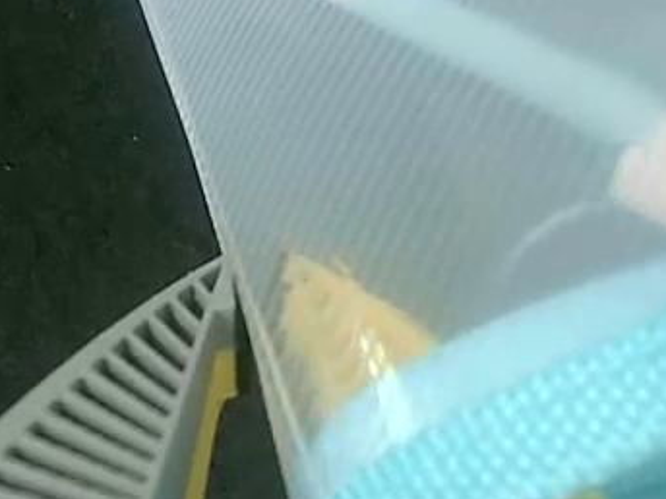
Checking: how far is the surface at (419, 22) from the surface at (512, 80)?
1. 1.1 centimetres
2. 0.5 centimetres
3. 0.2 centimetres
4. 2.5 centimetres
4
Checking: how far is the surface at (128, 488) from the surface at (349, 93)?
1. 20.7 centimetres
2. 68.2 centimetres
3. 11.4 centimetres
4. 37.6 centimetres
3
Checking: how far is the surface at (12, 300) from the surface at (169, 140)?
1. 4.3 centimetres
2. 13.3 centimetres
3. 23.4 centimetres
4. 7.6 centimetres
4
For this image, determine the depth of the surface at (512, 80).
1. 31.1 centimetres
2. 18.0 centimetres
3. 6.0 centimetres
4. 10.4 centimetres
2
which of the surface at (419, 22) and the surface at (159, 198) does the camera see from farther away
1. the surface at (159, 198)
2. the surface at (419, 22)
1
The surface at (128, 488) and the surface at (169, 140): which is further from the camera?
1. the surface at (128, 488)
2. the surface at (169, 140)
2
Estimate the camera's range to the surface at (349, 93).
1. 18.2 centimetres
2. 40.2 centimetres
3. 27.0 centimetres
4. 59.8 centimetres
1
